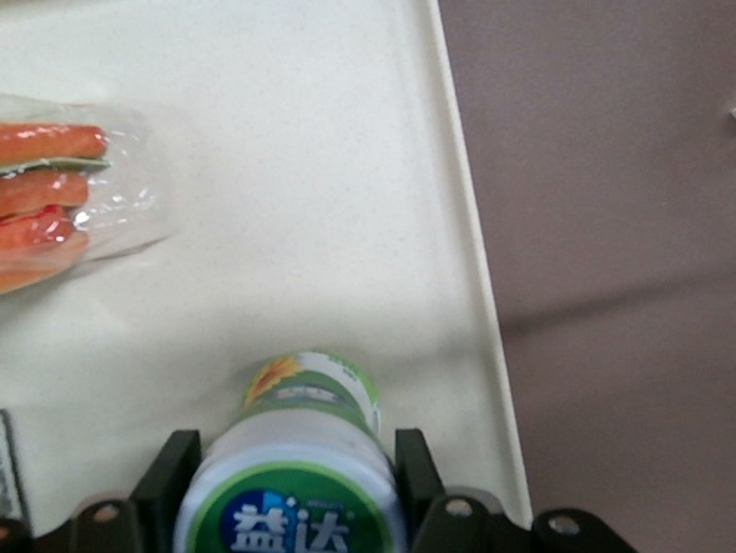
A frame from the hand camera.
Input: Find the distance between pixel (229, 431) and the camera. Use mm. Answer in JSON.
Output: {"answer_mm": 137}
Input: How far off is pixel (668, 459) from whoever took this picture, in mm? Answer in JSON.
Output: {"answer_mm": 225}
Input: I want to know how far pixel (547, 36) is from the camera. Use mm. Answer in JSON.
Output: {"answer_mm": 210}
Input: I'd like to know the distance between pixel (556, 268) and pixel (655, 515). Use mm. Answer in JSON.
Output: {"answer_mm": 103}
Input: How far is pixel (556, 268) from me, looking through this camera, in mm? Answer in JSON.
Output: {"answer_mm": 217}
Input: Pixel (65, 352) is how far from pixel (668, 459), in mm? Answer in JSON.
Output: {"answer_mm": 231}
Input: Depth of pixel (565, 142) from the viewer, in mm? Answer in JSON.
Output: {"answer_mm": 214}
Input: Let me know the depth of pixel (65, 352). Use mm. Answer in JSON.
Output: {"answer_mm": 206}
